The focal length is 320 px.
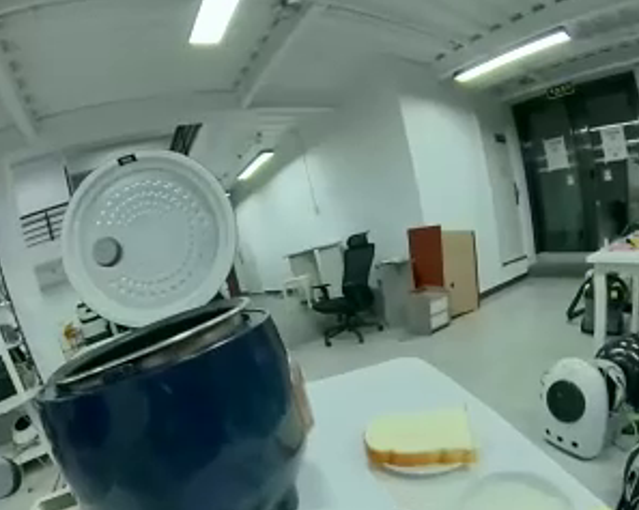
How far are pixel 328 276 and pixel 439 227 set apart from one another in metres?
1.664

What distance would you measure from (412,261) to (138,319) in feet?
10.529

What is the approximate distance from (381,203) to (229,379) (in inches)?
146.07

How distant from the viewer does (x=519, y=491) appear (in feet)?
0.659

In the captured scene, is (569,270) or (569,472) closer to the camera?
(569,472)

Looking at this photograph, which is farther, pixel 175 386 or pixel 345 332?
pixel 345 332

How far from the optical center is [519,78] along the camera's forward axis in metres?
3.849

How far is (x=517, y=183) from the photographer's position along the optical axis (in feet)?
14.773

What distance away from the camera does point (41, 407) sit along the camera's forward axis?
0.214m

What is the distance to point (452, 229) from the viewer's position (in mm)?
3602

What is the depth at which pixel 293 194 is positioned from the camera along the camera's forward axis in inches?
201.67

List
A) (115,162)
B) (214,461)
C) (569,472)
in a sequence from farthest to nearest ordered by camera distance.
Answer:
(569,472), (115,162), (214,461)

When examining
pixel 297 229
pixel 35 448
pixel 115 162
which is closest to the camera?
pixel 115 162

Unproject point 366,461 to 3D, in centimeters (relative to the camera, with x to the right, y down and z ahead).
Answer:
(6.1, 25.2, 34.5)

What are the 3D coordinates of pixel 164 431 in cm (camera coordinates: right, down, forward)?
(-12.1, 12.9, 20.9)

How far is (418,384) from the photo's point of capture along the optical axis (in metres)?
0.535

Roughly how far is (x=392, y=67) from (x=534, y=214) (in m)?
3.004

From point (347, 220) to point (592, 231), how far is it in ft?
11.220

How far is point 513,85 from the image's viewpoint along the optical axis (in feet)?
13.105

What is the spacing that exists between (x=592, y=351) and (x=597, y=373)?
1250mm

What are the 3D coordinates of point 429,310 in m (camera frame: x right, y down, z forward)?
(1.031, 0.492, 2.948)

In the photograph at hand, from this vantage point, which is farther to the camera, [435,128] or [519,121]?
[519,121]

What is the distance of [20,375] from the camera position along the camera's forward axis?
1858 mm
